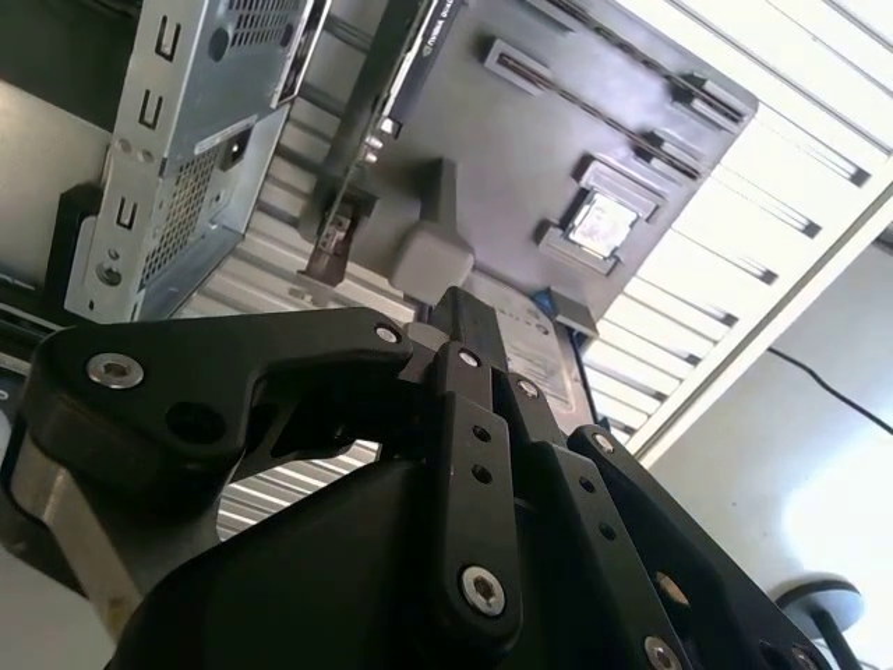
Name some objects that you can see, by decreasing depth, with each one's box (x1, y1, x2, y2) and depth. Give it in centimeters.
- black round stand: [777, 579, 864, 670], 191.2 cm
- silver metal computer case: [66, 0, 331, 322], 18.3 cm

